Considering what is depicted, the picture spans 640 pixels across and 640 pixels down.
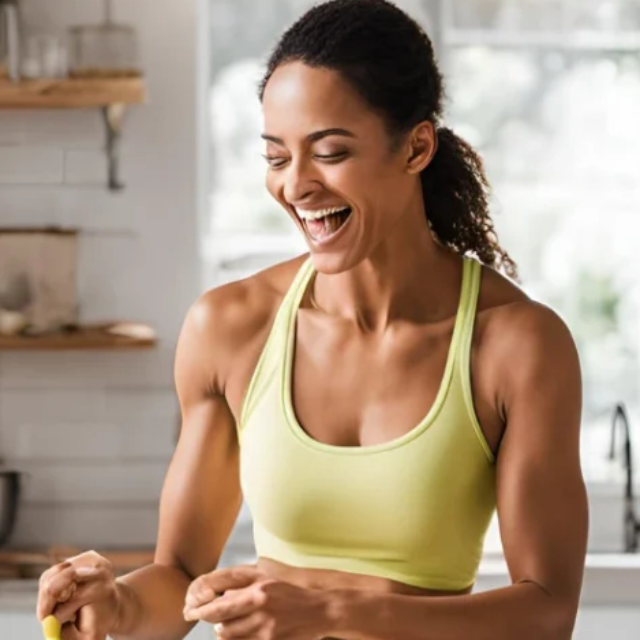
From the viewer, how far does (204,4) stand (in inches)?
194

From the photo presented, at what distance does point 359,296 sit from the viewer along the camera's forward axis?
2.19m

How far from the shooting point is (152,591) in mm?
2030

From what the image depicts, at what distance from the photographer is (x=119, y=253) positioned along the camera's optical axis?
486cm

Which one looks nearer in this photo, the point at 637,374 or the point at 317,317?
the point at 317,317

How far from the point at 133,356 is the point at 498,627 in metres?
3.05

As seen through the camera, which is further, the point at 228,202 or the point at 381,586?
the point at 228,202

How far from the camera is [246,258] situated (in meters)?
4.95

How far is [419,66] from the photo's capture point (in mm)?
2118

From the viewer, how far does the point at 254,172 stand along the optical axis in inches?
196

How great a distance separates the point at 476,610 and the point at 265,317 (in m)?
0.50

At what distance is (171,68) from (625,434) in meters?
1.47

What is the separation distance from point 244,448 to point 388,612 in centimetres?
41

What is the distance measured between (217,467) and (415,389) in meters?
0.27

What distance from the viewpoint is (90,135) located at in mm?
4852

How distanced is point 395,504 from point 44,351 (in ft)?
9.42

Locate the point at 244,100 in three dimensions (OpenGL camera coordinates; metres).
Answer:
(-0.19, 0.57, -4.97)

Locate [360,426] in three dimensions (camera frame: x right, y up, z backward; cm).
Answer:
(5, -12, -214)

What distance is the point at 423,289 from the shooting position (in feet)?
7.19

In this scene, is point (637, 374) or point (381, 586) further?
point (637, 374)

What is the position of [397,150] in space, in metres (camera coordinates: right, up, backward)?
(0.08, 0.18, -2.10)
